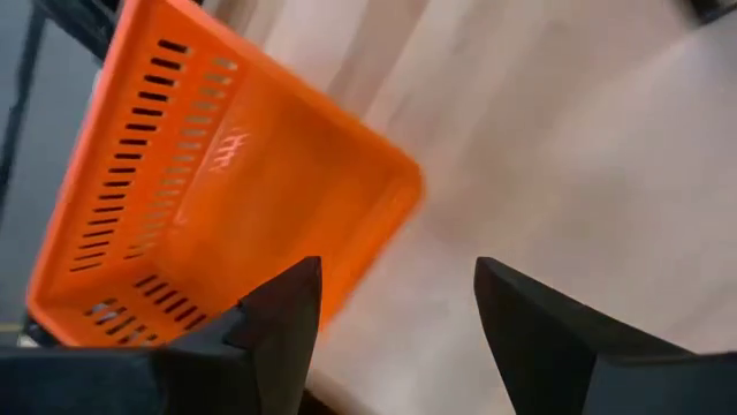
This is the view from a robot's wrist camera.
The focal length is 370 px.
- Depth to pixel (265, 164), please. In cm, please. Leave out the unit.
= 18.5
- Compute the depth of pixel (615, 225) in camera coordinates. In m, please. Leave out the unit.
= 0.150
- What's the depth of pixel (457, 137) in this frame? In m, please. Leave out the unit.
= 0.158
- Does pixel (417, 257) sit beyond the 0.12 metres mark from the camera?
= Yes.
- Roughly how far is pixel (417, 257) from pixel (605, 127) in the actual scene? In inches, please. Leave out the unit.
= 3.7
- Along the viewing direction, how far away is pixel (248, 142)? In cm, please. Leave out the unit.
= 18.4
